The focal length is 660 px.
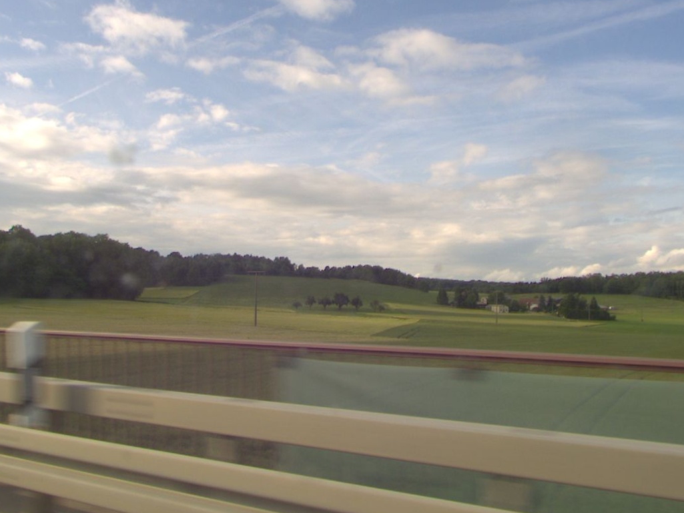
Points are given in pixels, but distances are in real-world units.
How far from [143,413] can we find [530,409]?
85.1 feet

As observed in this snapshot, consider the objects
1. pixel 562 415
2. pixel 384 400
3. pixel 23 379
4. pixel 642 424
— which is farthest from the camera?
pixel 384 400

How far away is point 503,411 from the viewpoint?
4457cm

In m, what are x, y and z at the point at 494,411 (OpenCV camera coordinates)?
(9.98, 9.81, 44.14)

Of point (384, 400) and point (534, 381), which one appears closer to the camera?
point (384, 400)

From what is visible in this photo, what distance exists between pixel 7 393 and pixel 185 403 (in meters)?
41.0

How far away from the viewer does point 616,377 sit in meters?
75.1

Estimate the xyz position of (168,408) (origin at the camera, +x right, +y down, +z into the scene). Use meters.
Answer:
(-11.10, 9.25, 40.61)

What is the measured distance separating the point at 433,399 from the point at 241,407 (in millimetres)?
14517

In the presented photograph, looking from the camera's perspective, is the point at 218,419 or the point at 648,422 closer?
the point at 218,419

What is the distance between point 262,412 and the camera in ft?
135

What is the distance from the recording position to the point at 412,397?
4991 centimetres

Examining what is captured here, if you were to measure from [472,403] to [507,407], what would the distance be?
2441 mm

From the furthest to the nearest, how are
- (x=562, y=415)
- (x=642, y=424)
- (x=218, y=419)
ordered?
(x=562, y=415)
(x=642, y=424)
(x=218, y=419)

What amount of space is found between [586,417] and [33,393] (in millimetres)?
44809

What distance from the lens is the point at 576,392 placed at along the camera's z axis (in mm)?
56353

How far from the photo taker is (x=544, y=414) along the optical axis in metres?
44.2

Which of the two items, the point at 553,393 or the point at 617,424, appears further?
the point at 553,393

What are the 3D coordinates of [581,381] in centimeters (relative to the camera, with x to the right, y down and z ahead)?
(2303, 1163, 6557)

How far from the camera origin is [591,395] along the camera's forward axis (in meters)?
56.8

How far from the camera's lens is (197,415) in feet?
129

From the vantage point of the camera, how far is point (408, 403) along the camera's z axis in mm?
46726

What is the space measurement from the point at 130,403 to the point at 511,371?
46.3m
